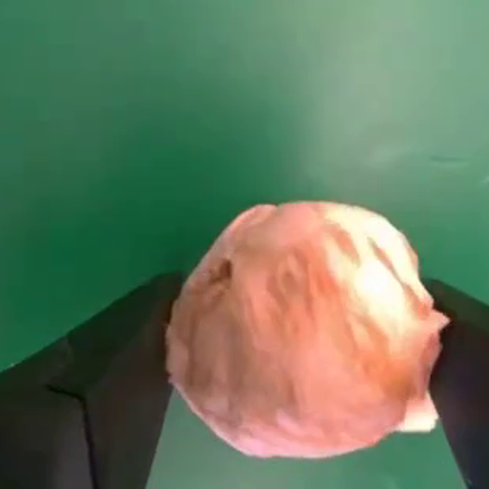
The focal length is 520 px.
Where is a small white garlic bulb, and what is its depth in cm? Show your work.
Position in the image: (307, 321)
Edge pixels: (307, 202), (307, 456)
Size in the image = 456 − 202 = 254 px
Real size ≈ 4.2 cm
Distance = focal length × real size ÷ size in the image = 520 × 4.2 ÷ 254 = 8.6 cm
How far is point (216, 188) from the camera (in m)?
0.11
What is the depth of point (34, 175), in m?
0.11
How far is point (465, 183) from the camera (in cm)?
11.0
